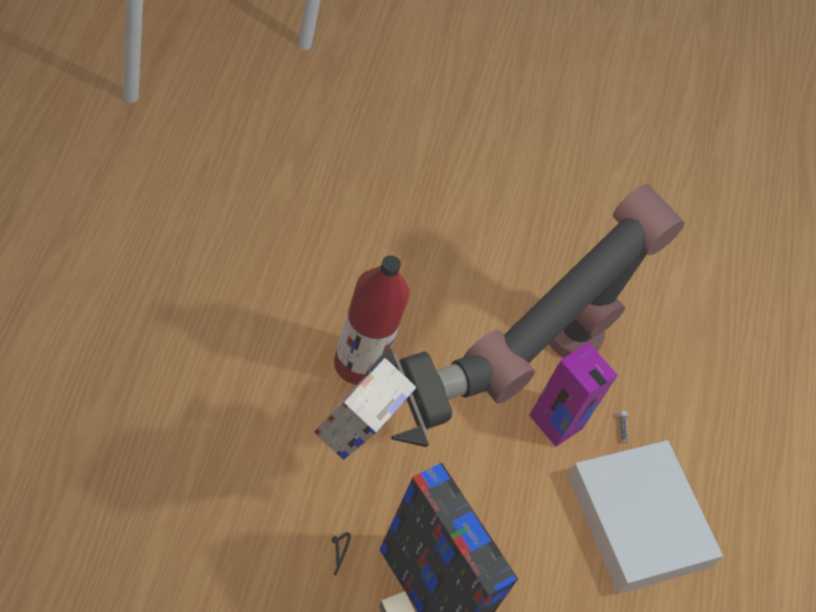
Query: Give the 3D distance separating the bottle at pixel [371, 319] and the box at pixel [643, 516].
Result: 0.56m
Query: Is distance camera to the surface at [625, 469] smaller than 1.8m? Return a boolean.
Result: false
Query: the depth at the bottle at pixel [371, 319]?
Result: 2.16m
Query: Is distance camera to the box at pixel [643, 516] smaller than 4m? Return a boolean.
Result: true
